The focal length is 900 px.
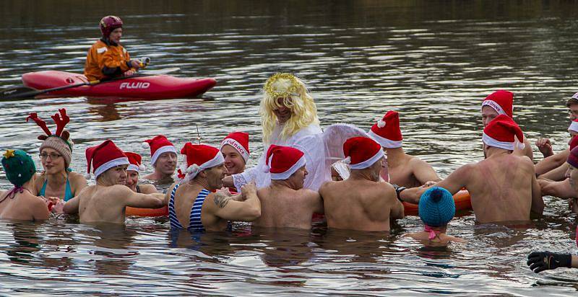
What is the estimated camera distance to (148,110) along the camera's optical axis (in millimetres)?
18344

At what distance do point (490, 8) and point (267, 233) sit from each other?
32.5 m

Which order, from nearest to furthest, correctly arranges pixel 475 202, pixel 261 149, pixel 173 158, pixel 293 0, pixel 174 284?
pixel 174 284
pixel 475 202
pixel 173 158
pixel 261 149
pixel 293 0

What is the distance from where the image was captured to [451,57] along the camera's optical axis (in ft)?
81.6

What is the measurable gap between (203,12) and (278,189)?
33.0 metres

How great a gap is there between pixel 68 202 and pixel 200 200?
5.91ft

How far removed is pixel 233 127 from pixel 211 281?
8626mm

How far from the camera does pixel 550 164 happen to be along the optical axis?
428 inches

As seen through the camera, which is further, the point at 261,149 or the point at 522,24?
the point at 522,24

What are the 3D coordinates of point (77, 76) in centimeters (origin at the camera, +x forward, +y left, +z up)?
(2041, 478, 164)

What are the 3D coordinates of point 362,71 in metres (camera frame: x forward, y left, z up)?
(22.84, -1.86, 1.97)

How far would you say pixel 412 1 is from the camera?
4331 cm

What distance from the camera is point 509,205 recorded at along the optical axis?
9258 mm

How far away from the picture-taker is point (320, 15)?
39188 millimetres

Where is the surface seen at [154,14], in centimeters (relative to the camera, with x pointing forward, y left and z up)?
(4059, 603, 607)

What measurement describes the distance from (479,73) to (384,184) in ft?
44.3

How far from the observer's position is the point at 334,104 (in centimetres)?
1817

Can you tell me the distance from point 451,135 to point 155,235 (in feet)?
21.8

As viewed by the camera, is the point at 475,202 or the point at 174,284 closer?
the point at 174,284

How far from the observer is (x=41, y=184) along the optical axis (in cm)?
1079

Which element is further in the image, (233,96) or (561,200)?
(233,96)

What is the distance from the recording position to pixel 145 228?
10000mm

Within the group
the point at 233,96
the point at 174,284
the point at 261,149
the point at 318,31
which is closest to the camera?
the point at 174,284
